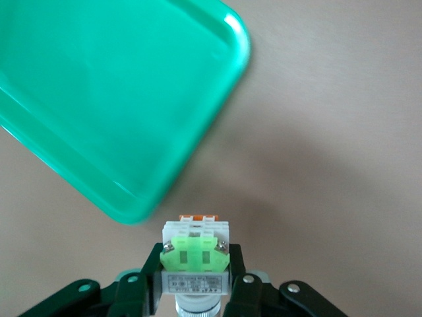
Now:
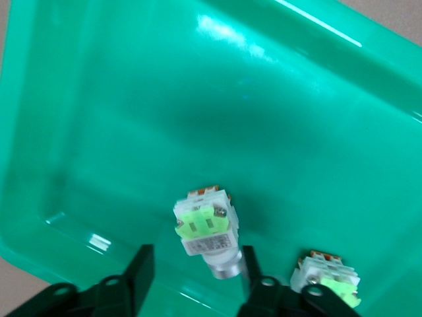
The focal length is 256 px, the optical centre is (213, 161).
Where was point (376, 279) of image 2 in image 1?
[173, 133]
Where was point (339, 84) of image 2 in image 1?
out of view
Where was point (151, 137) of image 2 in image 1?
[49, 22]
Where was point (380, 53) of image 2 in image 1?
out of view
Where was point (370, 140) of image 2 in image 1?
[158, 27]
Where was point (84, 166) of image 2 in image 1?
[15, 41]
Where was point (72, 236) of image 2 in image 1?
[7, 92]
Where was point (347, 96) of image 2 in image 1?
out of view
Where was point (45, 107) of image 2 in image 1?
out of view
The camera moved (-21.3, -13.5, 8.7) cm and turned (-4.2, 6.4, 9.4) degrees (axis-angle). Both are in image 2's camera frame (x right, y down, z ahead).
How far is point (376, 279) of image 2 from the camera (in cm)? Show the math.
In image 1: (173, 133)
Lens distortion: small
With the camera's turn undone = (173, 133) rotated by (4.2, -6.4, -9.4) degrees = (137, 123)
Parallax in x = 137 - 376 = -239 px
Pixels from centre = 137 - 213 = -76 px
Depth = (focal length × move right - pixels from centre × move ahead) / parallax = (256 × (-21.3) - (-76) × 8.7) / (-239) = (-5452.8 - (-661.2)) / (-239) = -4791.6 / (-239) = 20.0 cm
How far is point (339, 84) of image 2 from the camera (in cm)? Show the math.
In image 1: out of view, so can't triangulate
Depth ≈ 15.4 cm
